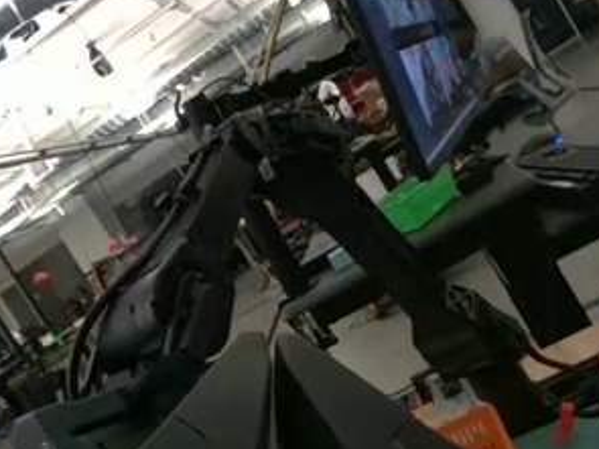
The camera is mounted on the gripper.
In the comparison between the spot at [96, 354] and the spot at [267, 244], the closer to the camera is the spot at [96, 354].
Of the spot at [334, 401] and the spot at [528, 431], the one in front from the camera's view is the spot at [334, 401].
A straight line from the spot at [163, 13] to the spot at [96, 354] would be 426.1 cm long.
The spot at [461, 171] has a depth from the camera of 123.8 cm.
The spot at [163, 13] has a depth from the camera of 428.7 cm.
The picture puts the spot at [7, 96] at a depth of 406.3 cm.
